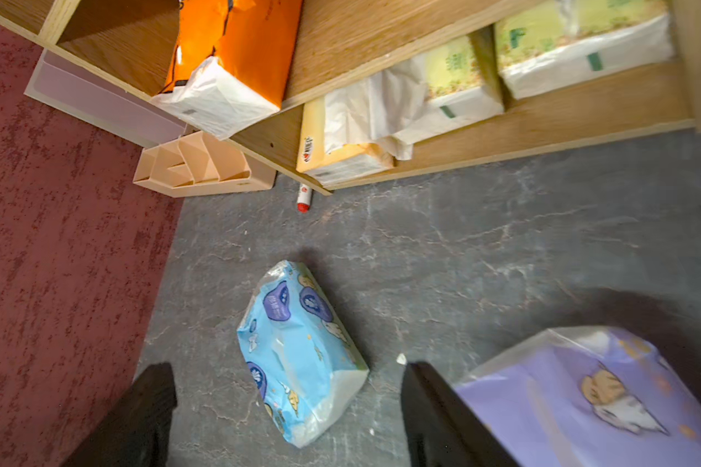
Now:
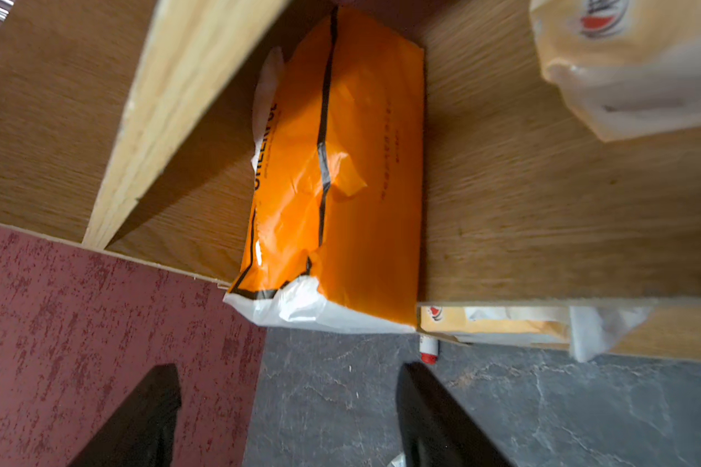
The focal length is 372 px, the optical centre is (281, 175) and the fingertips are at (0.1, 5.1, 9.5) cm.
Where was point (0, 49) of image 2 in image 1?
out of view
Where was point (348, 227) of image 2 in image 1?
[241, 28]
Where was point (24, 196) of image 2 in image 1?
out of view
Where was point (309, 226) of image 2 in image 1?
[216, 32]
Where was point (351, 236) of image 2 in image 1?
[242, 34]
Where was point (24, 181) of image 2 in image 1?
out of view
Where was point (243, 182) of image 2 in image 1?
[168, 28]
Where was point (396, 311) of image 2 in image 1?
[269, 92]
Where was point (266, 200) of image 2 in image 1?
[187, 17]
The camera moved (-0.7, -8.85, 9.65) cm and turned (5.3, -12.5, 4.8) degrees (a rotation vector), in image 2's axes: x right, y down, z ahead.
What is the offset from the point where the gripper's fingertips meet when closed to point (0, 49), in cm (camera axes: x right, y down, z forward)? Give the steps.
In image 1: out of view, so can't triangulate
Depth by eye ≈ 20.9 cm
Right of the camera ≈ -15.8 cm
Down from the camera ≈ -6.6 cm
From the fingertips = (right, down, depth) − fingertips = (-15.8, -6.6, 20.9) − (0.1, 5.1, 9.5) = (-15.9, -11.7, 11.4) cm
Between the fingers? no
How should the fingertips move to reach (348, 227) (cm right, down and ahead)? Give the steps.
In image 1: (241, 28)
Lens distortion: small, but non-square pixels can throw off triangulation
Depth by eye ≈ 16.3 cm
Right of the camera ≈ 2.9 cm
Down from the camera ≈ 2.1 cm
From the fingertips = (right, down, depth) − fingertips = (2.9, 2.1, 16.3) − (0.1, 5.1, 9.5) = (2.8, -3.0, 6.8) cm
Between the fingers? no
